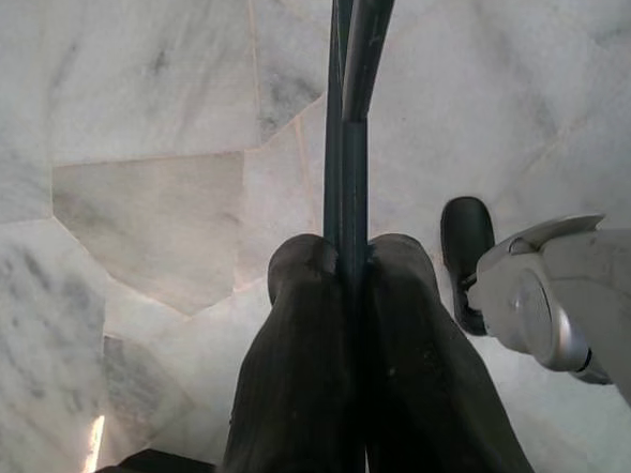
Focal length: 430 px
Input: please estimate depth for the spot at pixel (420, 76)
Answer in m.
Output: 0.606 metres
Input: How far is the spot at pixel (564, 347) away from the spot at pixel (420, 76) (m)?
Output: 0.463 metres
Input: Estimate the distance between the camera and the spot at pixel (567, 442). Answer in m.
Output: 0.580 metres
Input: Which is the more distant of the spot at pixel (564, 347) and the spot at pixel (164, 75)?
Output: The spot at pixel (164, 75)
